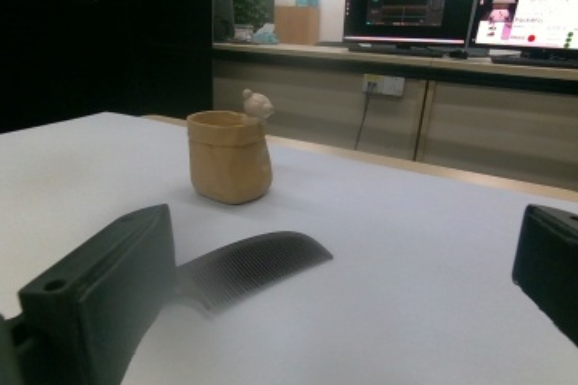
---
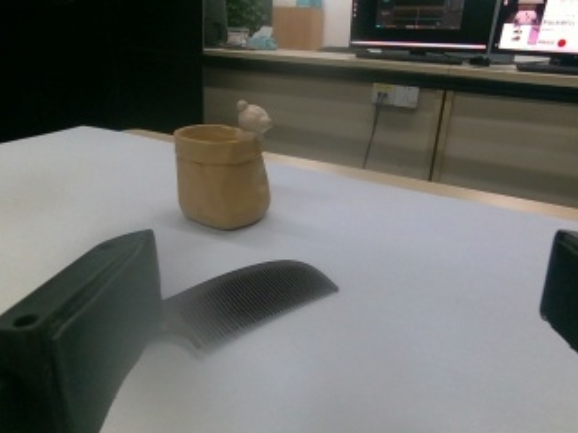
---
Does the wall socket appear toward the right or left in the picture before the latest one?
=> Right.
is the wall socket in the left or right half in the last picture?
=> Right.
